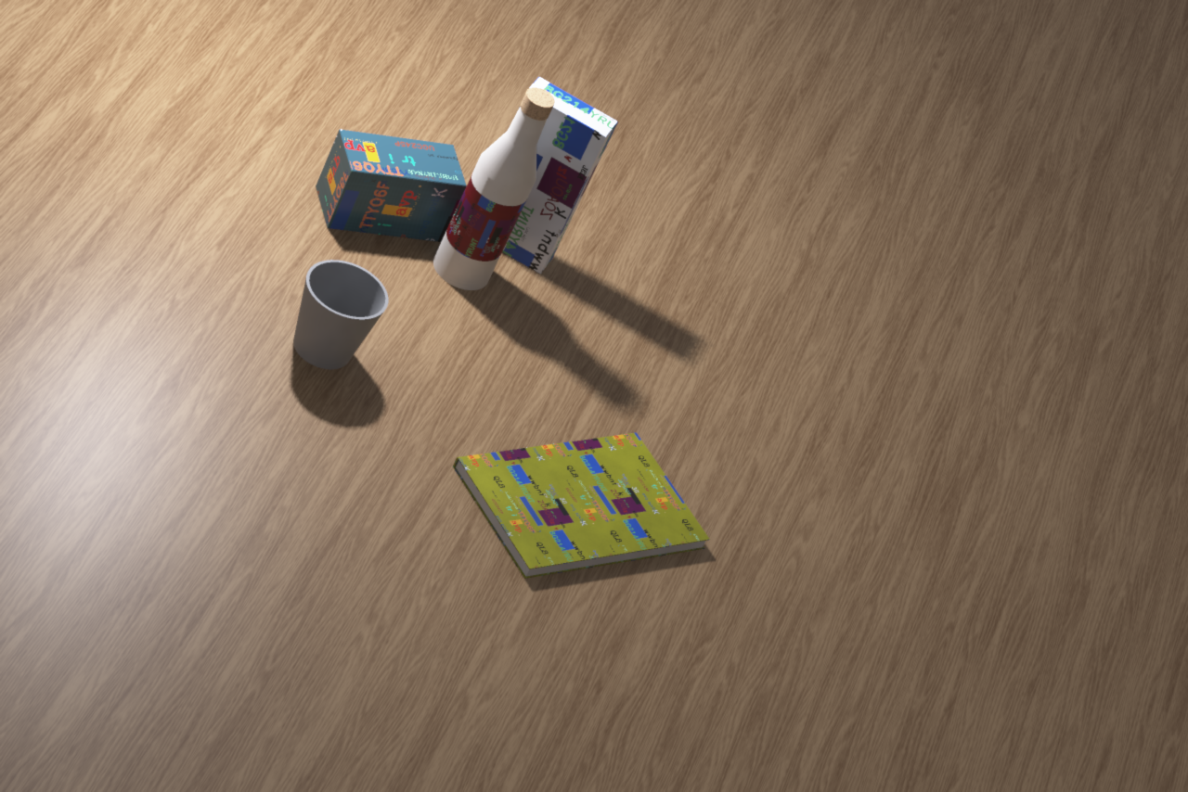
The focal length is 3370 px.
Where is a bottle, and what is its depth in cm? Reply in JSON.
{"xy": [494, 198], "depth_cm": 332.0}
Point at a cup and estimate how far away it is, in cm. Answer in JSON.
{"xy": [337, 312], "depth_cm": 316.8}
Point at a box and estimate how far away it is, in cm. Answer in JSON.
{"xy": [390, 185], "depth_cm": 336.5}
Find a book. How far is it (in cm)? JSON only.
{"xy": [580, 504], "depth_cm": 319.9}
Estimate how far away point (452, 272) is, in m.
3.38
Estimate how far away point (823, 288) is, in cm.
362.8
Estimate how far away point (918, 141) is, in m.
3.91
